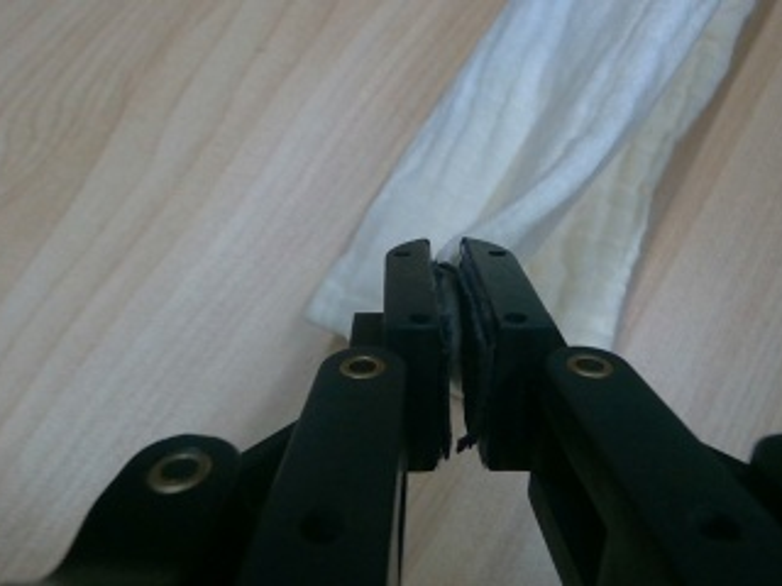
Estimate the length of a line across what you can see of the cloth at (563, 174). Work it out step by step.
Real span: about 7.3 cm
Opposite edges: (430, 118), (646, 209)
Apparent span = sqrt((646 - 430)^2 + (209 - 118)^2) = 234 px
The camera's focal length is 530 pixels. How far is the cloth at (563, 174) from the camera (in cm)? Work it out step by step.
Distance = focal length * real span / apparent span = 530 * 7.3 / 234 = 16.5 cm
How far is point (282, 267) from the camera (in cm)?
15.5
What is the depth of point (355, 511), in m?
0.052
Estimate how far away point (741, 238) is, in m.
0.160
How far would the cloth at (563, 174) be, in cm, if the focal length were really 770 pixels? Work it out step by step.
Distance = focal length * real span / apparent span = 770 * 7.3 / 234 = 24.0 cm
